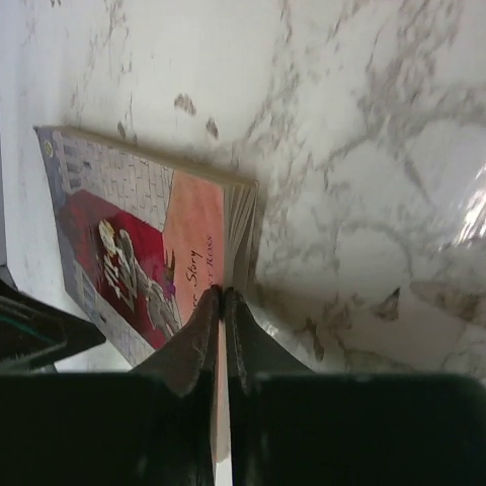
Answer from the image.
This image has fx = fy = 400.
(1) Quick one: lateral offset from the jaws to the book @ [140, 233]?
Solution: Left: 4.0cm.
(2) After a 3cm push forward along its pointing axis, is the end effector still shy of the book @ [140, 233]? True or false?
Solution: True.
